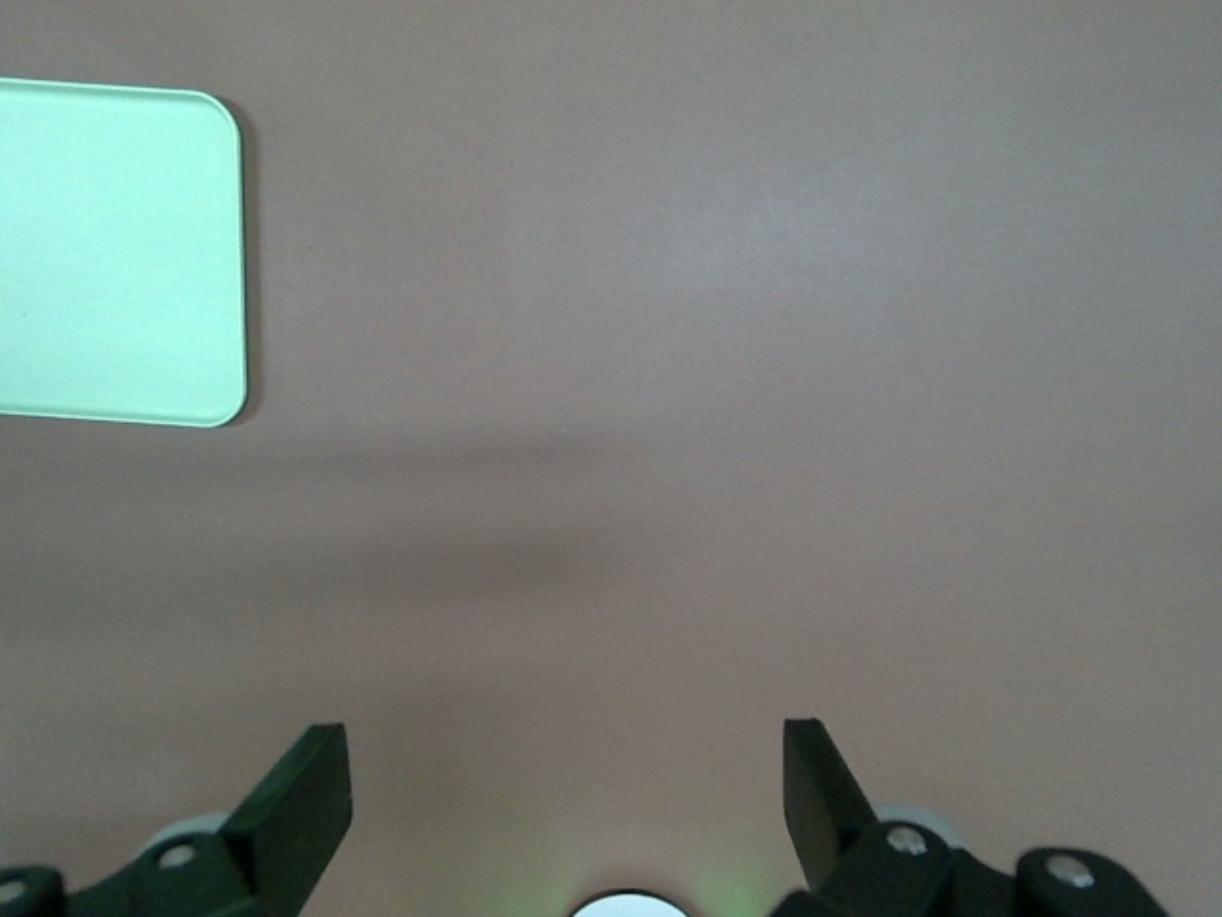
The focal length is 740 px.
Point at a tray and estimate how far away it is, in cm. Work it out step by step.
Position in the image: (121, 176)
Edge pixels: (123, 86), (123, 421)
Size in the image = 421 − 86 = 335 px
Actual size ≈ 26.9 cm
Depth = focal length × actual size ÷ size in the image = 740 × 26.9 ÷ 335 = 59.4 cm
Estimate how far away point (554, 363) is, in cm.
61.3
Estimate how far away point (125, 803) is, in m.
0.70
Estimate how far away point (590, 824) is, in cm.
69.2
